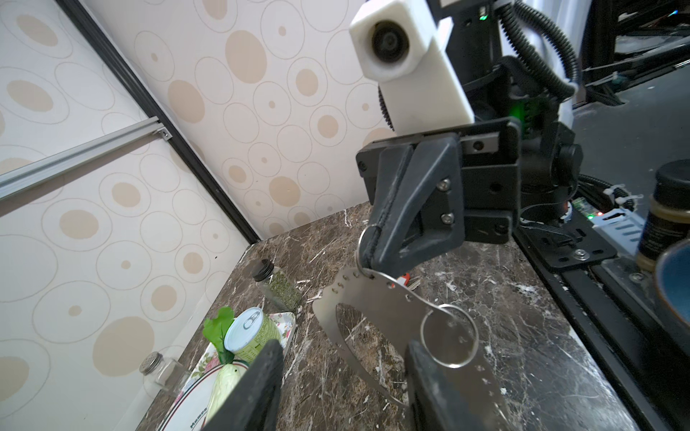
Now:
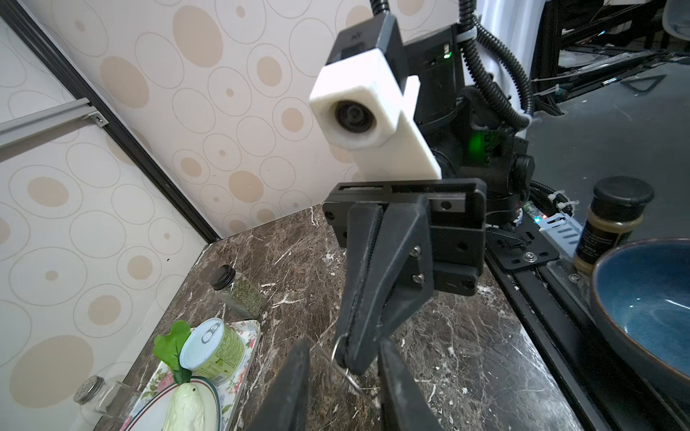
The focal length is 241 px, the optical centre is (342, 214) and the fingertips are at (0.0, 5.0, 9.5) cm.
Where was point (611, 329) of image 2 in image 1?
[682, 330]
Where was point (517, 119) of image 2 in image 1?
[562, 86]
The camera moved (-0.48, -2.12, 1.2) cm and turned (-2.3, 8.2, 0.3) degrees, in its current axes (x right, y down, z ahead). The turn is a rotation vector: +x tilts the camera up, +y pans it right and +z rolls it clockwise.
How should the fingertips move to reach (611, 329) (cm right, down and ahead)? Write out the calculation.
In image 1: (682, 330)
Lens distortion: small
Corrected for the turn = (682, 330) rotated by (2.3, -8.2, -0.3) degrees = (592, 300)
Parallax in y = 300 - 329 = -29 px
Pixels from centre = 300 - 214 = 86 px
Depth = (focal length * move down - pixels from centre * move ahead) / parallax = (241 * (-2.12) - 86 * 1.2) / (-29) = (-510.92 - 103.2) / (-29) = -614.12 / (-29) = 21.2 cm
Right of the camera: about 23.7 cm
Down from the camera: about 9.4 cm
From the fingertips = (right, down, depth) - fingertips = (23.7, 9.4, 21.2) - (0.0, 5.0, 9.5) = (23.7, 4.4, 11.7) cm
Between the fingers? no
